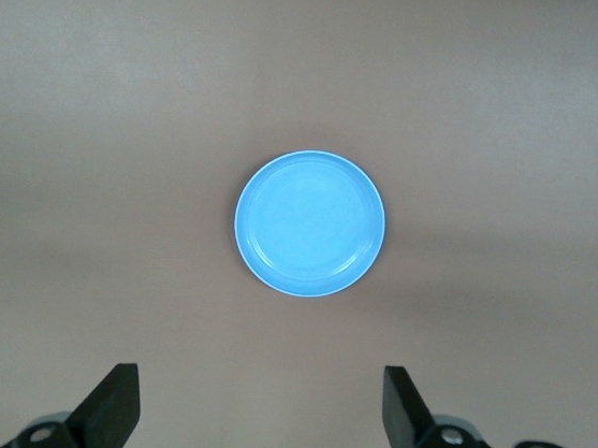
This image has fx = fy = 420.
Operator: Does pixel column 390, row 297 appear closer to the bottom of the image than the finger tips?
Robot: no
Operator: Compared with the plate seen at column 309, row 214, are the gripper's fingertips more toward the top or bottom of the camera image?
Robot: bottom
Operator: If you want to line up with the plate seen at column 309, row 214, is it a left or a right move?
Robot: right
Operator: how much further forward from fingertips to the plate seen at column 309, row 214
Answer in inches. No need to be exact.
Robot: approx. 16 inches
